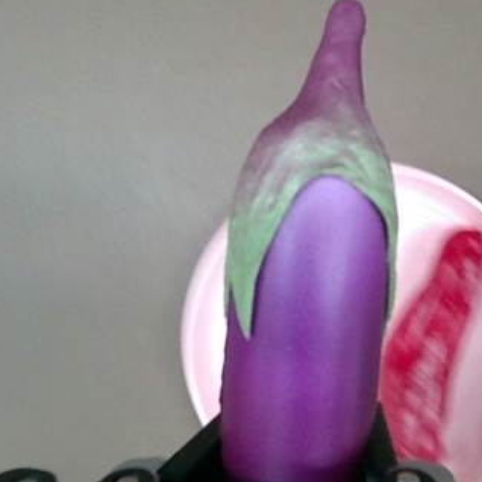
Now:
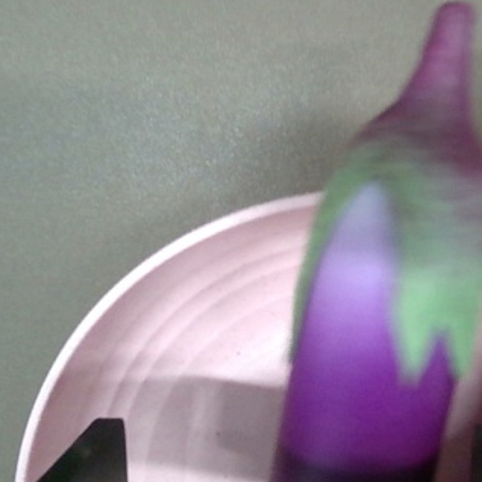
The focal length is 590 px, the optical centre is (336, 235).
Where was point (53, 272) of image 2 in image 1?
[196, 199]
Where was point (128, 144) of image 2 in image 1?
[244, 136]
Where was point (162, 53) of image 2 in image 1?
[266, 94]
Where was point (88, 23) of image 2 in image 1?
[230, 77]
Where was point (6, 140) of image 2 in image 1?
[180, 130]
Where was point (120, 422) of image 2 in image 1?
on the gripper
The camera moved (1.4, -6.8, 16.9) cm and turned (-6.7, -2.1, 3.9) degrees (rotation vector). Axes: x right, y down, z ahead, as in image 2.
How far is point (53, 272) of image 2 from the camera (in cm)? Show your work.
Match in image 1: (196, 199)
Lens distortion: small
Corrected for the turn = (196, 199) rotated by (6.7, 2.1, -3.9) degrees = (213, 139)
Disparity in x = 213 - 53 = 160 px
Pixels from centre = 213 - 336 = -123 px
Depth = (focal length · move right - pixels from centre · move ahead) / disparity = (590 · 1.4 - (-123) · 16.9) / 160 = (826 - (-2078.7)) / 160 = 2904.7 / 160 = 18.2 cm
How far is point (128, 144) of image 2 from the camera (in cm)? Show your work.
Match in image 1: (244, 136)
Lens distortion: small
Corrected for the turn = (244, 136) rotated by (6.7, 2.1, -3.9) degrees = (255, 70)
Disparity in x = 255 - 128 = 127 px
Pixels from centre = 255 - 336 = -81 px
Depth = (focal length · move right - pixels from centre · move ahead) / disparity = (590 · 1.4 - (-81) · 16.9) / 127 = (826 - (-1368.9)) / 127 = 2194.9 / 127 = 17.3 cm
